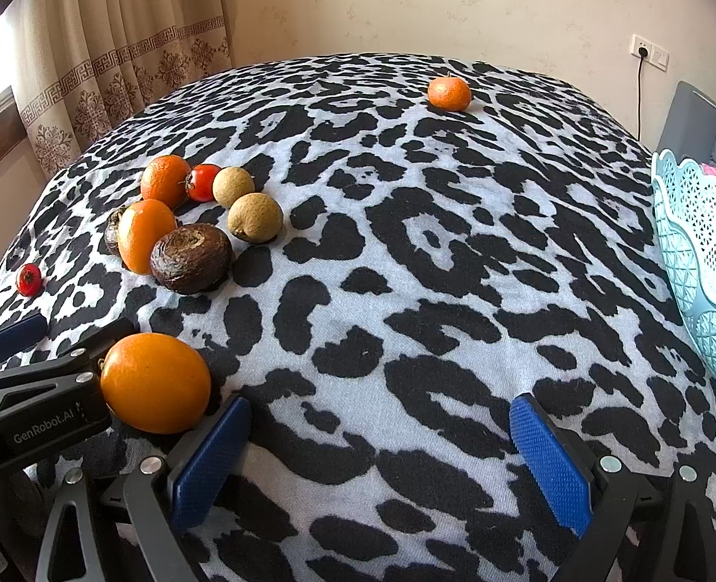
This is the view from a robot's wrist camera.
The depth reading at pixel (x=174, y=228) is 15.4 cm.
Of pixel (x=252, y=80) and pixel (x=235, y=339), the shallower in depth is pixel (x=235, y=339).
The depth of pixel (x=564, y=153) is 20.9 cm.
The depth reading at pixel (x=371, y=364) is 11.8 cm.
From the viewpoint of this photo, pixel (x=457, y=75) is 33.4 cm away.
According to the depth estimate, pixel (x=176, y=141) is 26.2 cm from the camera.
